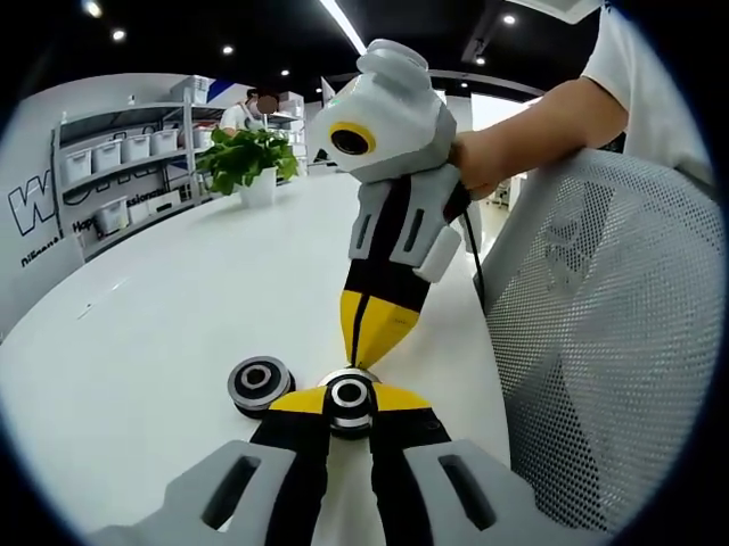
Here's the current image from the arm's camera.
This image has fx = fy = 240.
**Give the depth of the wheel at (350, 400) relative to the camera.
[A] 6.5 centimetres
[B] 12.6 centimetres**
[B]

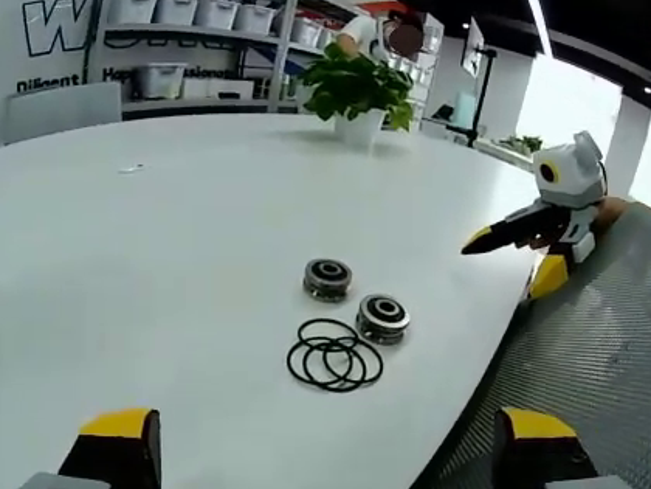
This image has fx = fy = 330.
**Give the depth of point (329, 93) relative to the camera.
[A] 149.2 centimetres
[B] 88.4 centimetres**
[B]

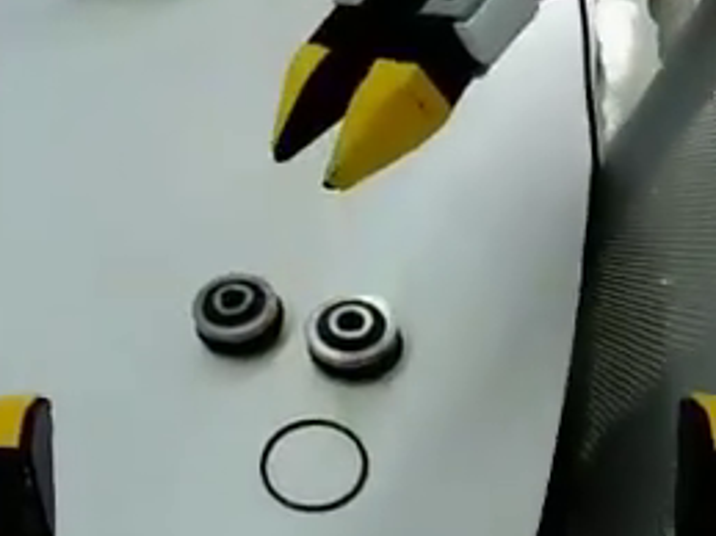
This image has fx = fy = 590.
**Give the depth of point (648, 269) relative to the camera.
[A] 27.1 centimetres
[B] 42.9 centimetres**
[A]

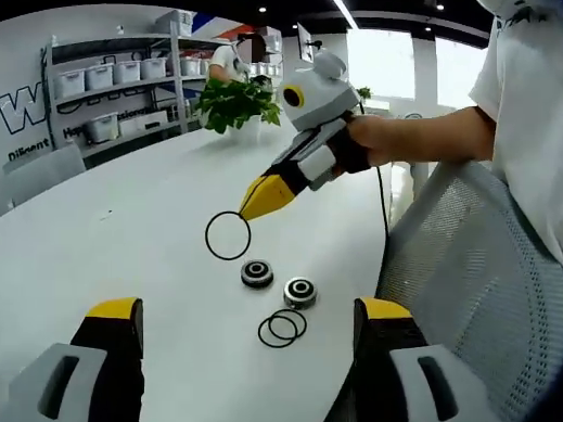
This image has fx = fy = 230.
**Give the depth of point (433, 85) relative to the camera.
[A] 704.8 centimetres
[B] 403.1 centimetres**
[B]

